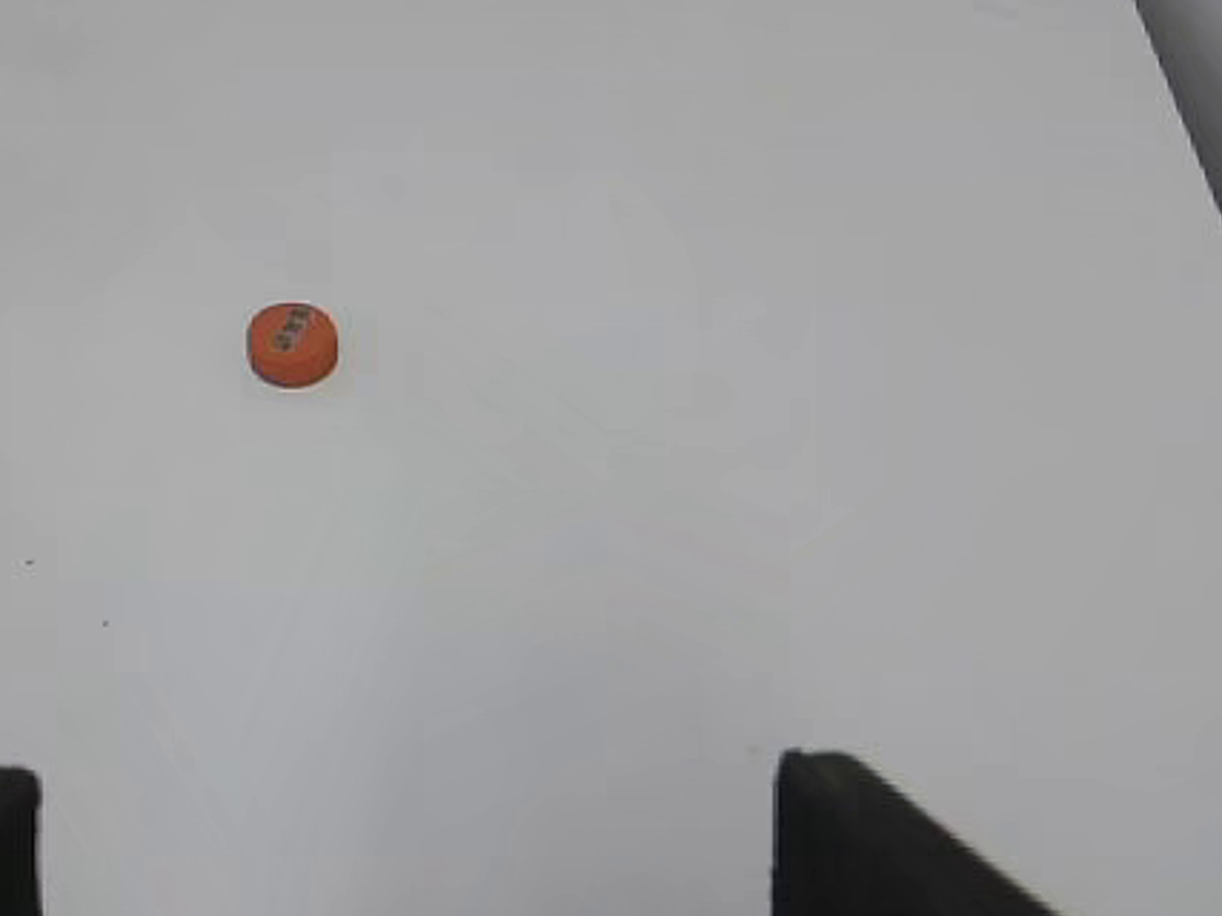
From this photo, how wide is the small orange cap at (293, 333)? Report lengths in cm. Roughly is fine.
Just about 3 cm.
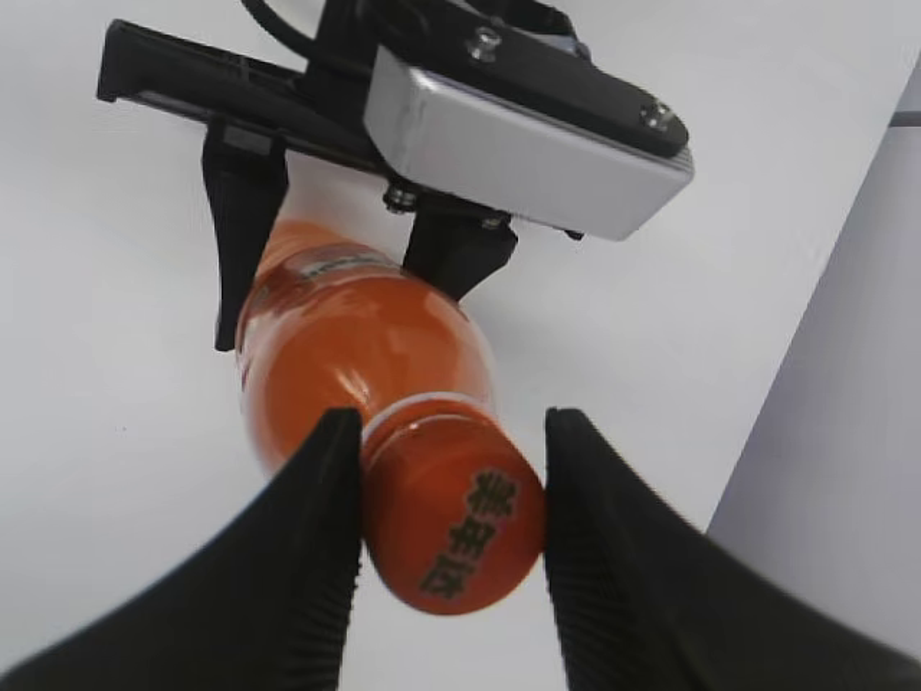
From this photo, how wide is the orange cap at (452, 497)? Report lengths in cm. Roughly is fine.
Just about 3 cm.
